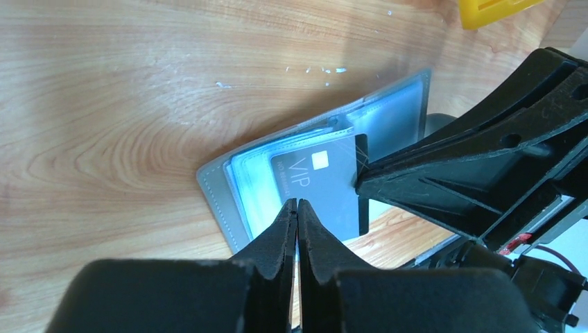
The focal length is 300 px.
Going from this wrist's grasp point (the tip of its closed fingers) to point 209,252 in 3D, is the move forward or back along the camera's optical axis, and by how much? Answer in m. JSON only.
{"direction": "forward", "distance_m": 0.021}

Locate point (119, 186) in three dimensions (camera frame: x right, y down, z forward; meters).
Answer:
(-0.077, 0.007, 0.128)

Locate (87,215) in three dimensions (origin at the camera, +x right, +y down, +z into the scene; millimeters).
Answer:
(-88, 19, 124)

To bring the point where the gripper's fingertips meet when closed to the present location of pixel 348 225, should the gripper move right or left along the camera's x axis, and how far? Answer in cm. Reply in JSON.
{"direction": "right", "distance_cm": 3.4}

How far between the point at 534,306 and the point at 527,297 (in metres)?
0.012

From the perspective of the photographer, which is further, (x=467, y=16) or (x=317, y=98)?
(x=467, y=16)

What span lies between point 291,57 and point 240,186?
74 millimetres

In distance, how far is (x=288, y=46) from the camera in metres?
0.157

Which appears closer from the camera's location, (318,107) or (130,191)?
(130,191)

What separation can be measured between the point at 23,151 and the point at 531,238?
239 mm

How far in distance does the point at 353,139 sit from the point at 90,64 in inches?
4.83

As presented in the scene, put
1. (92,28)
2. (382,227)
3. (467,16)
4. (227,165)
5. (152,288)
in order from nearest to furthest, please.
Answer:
1. (152,288)
2. (92,28)
3. (227,165)
4. (467,16)
5. (382,227)

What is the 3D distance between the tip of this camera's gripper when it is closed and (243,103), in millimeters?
57

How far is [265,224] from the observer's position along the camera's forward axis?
17.5 cm

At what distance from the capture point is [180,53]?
12.5cm

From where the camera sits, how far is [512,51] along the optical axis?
0.347m

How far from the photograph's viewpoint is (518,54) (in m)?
0.362

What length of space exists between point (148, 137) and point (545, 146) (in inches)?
7.33

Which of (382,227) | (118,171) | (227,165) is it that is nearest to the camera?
(118,171)

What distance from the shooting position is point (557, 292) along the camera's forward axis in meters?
0.362

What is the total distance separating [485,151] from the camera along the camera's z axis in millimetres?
149

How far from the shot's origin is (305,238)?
9.4 centimetres

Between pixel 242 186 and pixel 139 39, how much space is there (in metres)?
0.080

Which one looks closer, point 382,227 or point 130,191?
point 130,191

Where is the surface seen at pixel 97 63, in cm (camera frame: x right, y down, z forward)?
(-7.4, -3.9, 10.8)

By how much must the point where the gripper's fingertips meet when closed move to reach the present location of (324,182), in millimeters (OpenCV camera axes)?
(16, -10, 25)

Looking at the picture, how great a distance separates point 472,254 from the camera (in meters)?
0.445
